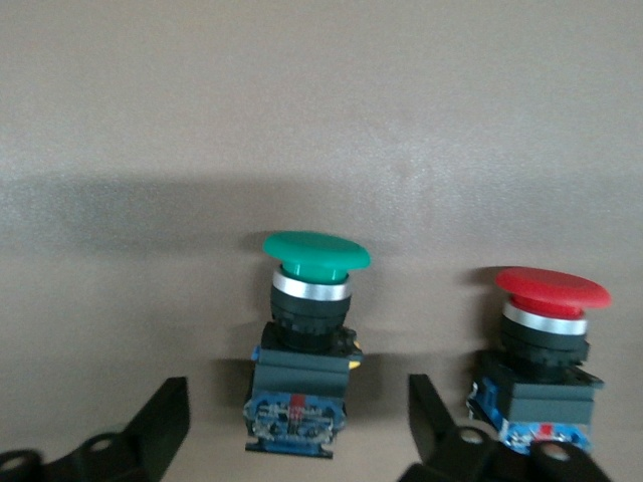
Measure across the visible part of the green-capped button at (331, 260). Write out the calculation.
Actual size ≈ 3.6 cm
Edge pixels: (265, 249), (367, 266)
Size in the image = √((367 − 265)² + (266 − 249)²) = 103 px
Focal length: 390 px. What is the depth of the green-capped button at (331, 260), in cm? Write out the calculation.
Depth = focal length × actual size / size in the image = 390 × 3.6 / 103 = 13.6 cm
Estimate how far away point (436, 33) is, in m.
0.15
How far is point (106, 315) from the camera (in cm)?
15.5
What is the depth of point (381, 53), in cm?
14.9
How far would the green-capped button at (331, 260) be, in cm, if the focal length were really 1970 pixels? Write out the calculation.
Depth = focal length × actual size / size in the image = 1970 × 3.6 / 103 = 68.9 cm
